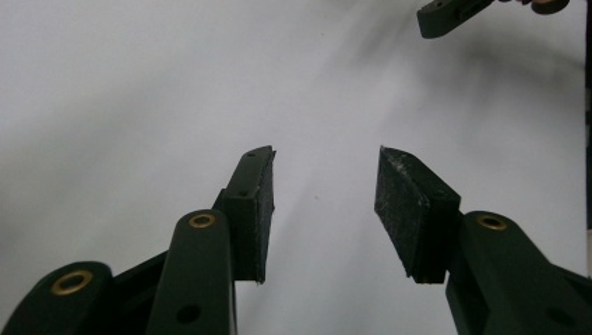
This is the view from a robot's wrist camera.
(1) Which is closest to the camera between the point at (138, 123) and the point at (27, 263)?
Solution: The point at (27, 263).
(2) is the camera less than 38 centimetres away from the point at (436, 80)
Solution: Yes.
(3) How far does the camera sit from the point at (278, 16), in centimetres?
Solution: ~25.1 centimetres.
